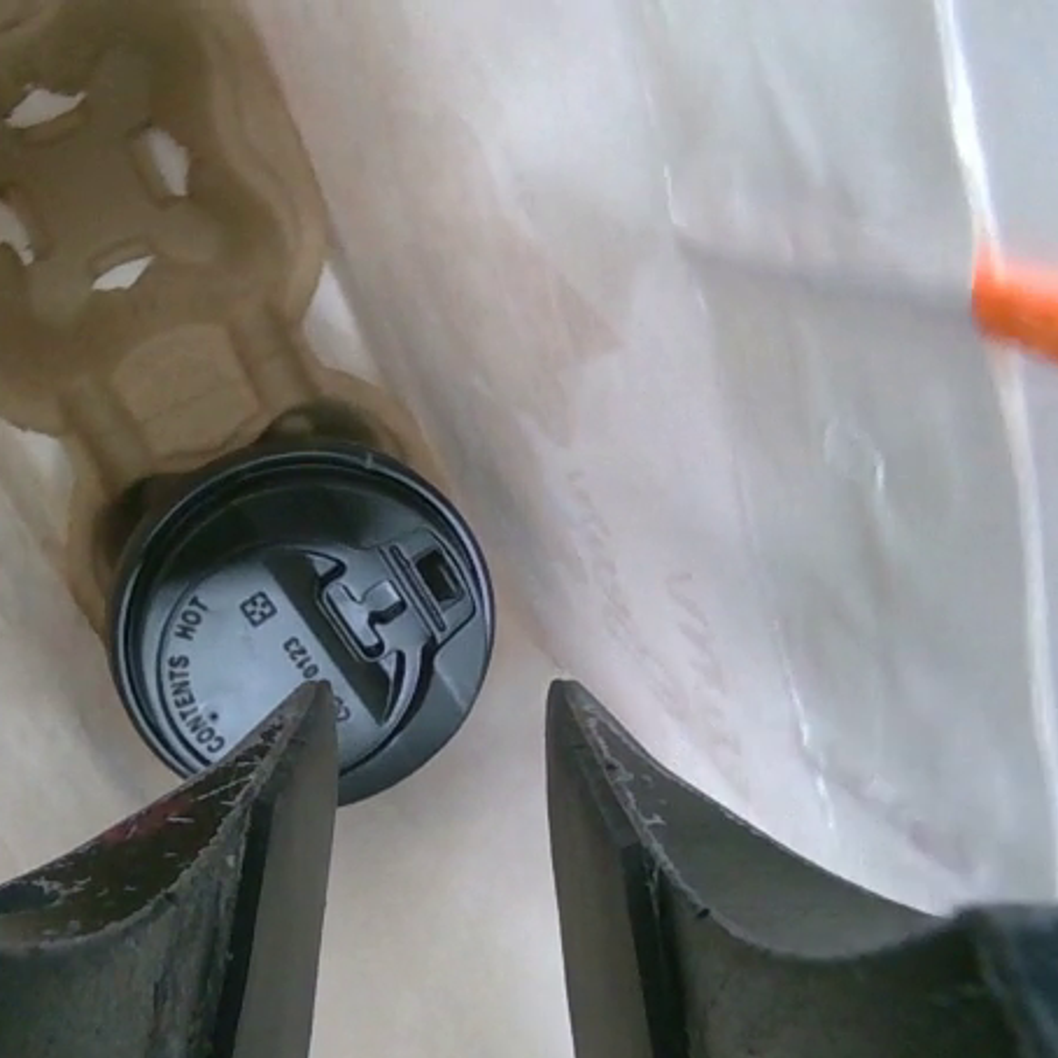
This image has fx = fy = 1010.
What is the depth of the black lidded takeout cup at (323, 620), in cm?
24.1
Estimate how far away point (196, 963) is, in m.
0.067
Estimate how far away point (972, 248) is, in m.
0.093
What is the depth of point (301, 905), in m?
0.109
